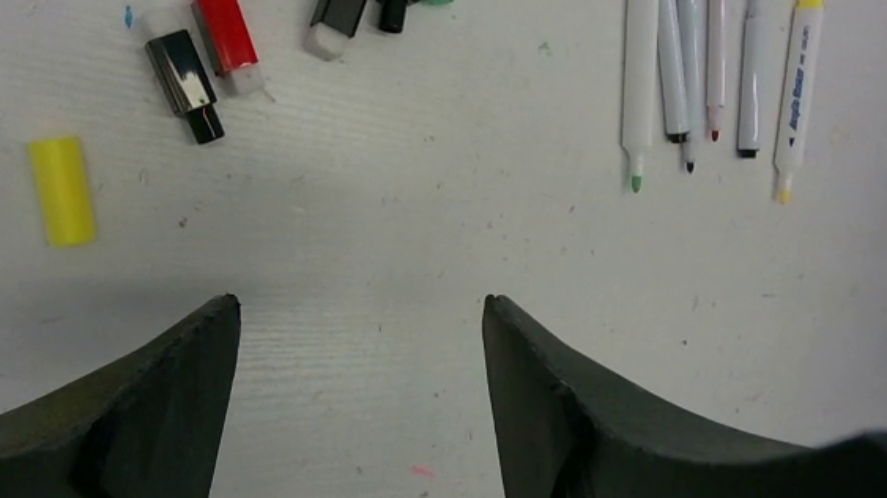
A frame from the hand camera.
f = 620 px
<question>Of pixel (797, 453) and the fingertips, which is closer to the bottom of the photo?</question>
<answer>Pixel (797, 453).</answer>
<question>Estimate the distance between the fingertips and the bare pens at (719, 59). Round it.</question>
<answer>24 cm.</answer>
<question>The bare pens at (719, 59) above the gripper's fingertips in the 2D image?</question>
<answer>Yes.</answer>
